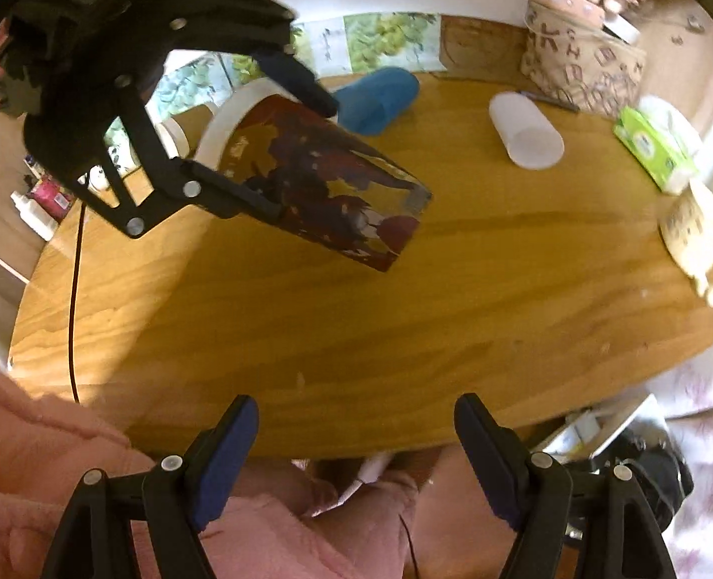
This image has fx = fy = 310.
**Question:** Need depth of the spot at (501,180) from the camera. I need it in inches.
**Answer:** Roughly 10.5 in from the viewpoint.

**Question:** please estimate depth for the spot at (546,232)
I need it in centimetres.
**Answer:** I'd estimate 23.3 cm.

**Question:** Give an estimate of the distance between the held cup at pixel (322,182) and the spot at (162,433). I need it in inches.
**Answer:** Straight line: 8.5 in.

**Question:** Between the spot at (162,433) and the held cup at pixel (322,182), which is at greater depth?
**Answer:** The spot at (162,433) is the more distant one.

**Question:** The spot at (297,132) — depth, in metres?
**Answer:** Estimated at 0.127 m.

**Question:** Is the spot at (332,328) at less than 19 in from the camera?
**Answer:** yes

